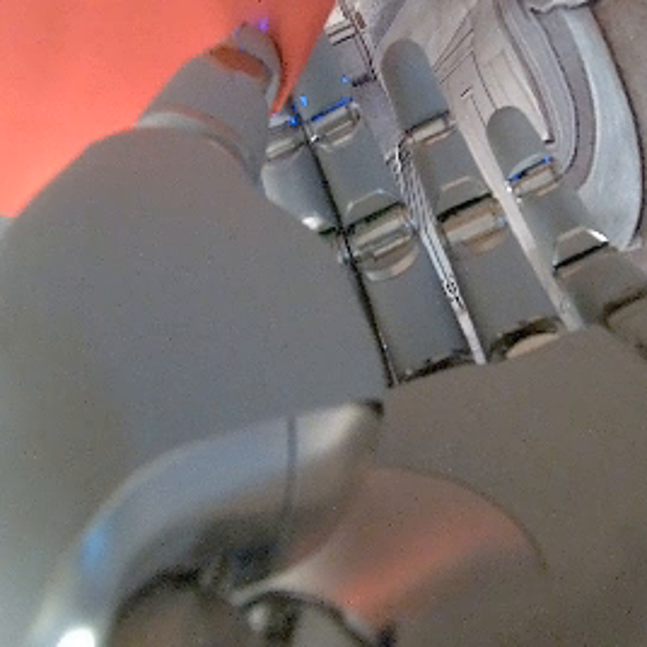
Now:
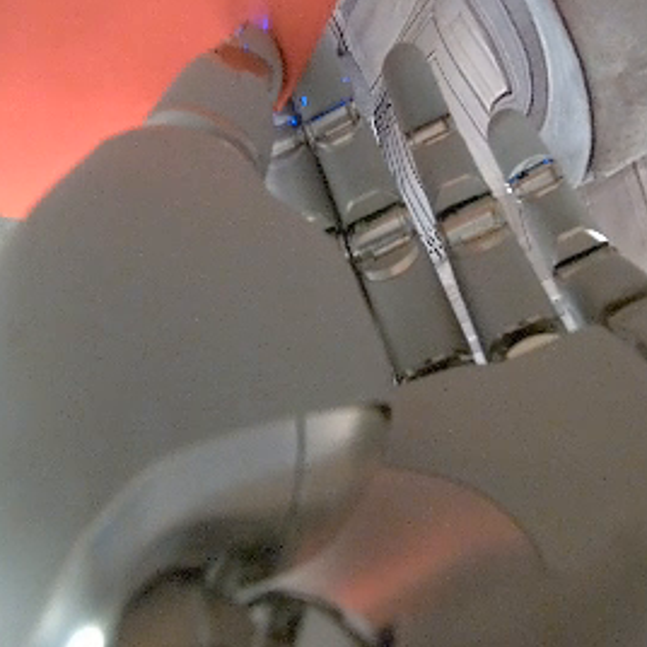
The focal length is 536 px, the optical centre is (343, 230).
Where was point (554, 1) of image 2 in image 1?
[609, 48]
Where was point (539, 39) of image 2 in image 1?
[589, 88]
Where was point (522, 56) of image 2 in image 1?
[569, 104]
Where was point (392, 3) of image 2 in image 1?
[427, 33]
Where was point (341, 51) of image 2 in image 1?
[368, 77]
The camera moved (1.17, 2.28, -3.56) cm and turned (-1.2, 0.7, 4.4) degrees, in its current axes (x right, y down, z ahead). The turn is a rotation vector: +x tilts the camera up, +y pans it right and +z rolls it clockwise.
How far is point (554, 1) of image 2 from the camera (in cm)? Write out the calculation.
Same point in image 1: (609, 48)
Lens distortion: small, but non-square pixels can throw off triangulation
Depth: about 42.2 cm
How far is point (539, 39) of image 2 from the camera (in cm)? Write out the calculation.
Same point in image 1: (589, 88)
Lens distortion: small, but non-square pixels can throw off triangulation
Depth: about 43.7 cm
